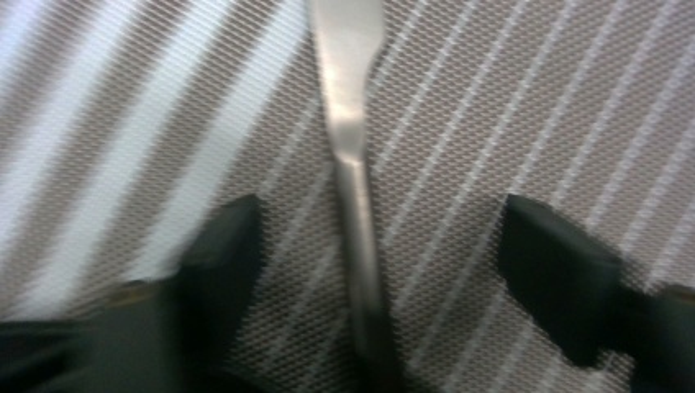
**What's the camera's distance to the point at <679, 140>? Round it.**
Maybe 11 centimeters.

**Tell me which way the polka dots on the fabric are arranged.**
The fabric has stripes, not polka dots.

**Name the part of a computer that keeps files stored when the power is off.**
The storage drive, such as an SSD

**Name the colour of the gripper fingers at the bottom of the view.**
Black

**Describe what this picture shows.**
A slim metal utensil-like object lies on a striped woven cloth, with dark, blurry gripper fingers on either side near the bottom.

